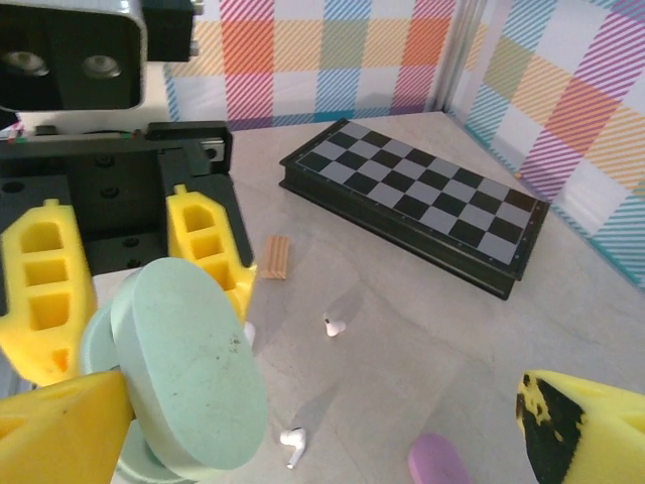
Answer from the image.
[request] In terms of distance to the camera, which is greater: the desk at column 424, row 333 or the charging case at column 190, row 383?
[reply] The desk.
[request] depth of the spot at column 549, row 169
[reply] 65.7 centimeters.
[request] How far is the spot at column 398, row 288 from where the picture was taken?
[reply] 48.7 centimeters.
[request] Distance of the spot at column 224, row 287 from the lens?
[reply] 14.4 centimeters.
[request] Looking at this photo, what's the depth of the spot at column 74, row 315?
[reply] 11.7 centimeters.
